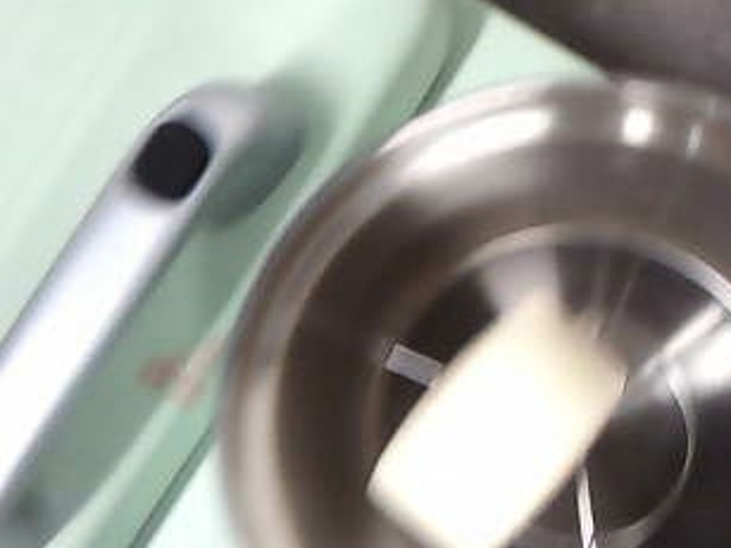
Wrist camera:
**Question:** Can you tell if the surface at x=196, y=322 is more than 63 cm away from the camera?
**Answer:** No

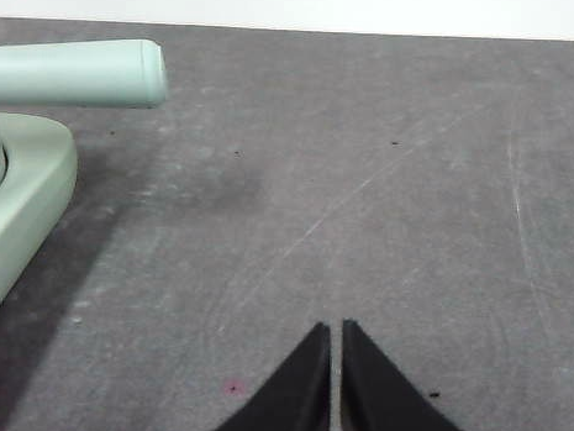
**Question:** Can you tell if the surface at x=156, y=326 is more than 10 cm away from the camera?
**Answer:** Yes

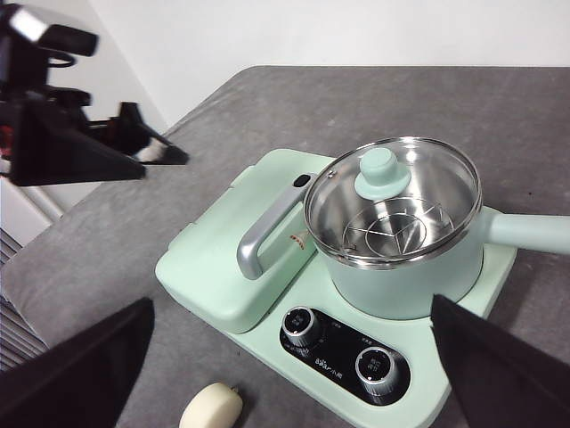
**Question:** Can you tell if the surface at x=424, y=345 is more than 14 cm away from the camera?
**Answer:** Yes

